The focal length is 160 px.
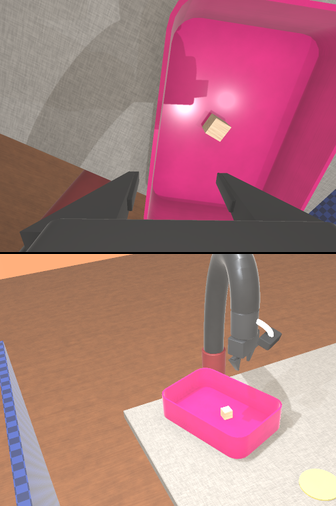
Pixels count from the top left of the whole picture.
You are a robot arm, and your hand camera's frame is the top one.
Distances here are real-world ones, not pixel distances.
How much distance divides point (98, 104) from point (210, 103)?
17.0cm

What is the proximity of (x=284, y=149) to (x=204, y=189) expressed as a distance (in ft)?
0.484

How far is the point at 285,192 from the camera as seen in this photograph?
241 mm

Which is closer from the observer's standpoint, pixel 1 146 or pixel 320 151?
pixel 320 151

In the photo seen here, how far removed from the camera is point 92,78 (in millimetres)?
233

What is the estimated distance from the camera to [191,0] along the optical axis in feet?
0.472

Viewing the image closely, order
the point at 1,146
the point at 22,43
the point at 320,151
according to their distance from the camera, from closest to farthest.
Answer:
1. the point at 320,151
2. the point at 22,43
3. the point at 1,146

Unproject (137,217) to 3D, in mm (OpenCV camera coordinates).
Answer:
(-255, 761, 1329)

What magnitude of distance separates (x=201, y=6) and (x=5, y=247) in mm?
2407

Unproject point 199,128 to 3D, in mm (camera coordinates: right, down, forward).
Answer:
(50, 4, 253)

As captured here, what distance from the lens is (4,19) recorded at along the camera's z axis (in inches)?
8.30

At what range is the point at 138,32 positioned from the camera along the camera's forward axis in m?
0.213

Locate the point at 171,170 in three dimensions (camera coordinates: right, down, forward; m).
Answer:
(0.006, 0.078, 0.279)

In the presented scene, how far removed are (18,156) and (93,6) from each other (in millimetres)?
1431

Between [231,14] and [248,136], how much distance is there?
0.562ft

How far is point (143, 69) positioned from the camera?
22.8cm

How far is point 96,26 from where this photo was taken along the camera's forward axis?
0.211m

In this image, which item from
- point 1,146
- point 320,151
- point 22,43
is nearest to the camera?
point 320,151

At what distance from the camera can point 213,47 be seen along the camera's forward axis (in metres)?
0.214

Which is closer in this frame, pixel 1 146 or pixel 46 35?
pixel 46 35

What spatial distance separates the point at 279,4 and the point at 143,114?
19.6 centimetres

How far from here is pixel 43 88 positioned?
240 mm

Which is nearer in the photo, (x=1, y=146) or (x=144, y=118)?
(x=144, y=118)
